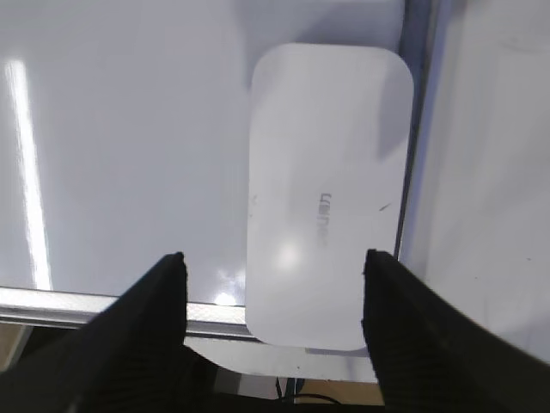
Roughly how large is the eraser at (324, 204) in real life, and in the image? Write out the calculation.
Real span ≈ 13.2 cm
Opposite edges: (315, 348), (335, 45)
Span in the image = sqrt((335 - 315)^2 + (348 - 45)^2) = 304 px
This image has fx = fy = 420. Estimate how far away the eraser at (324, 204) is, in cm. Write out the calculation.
Depth = focal length * real span / span in the image = 420 * 13.2 / 304 = 18.2 cm
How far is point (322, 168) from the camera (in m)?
0.166
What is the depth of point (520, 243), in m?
0.216
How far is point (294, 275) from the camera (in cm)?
18.0
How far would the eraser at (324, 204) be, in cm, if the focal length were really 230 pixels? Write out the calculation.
Depth = focal length * real span / span in the image = 230 * 13.2 / 304 = 10.0 cm
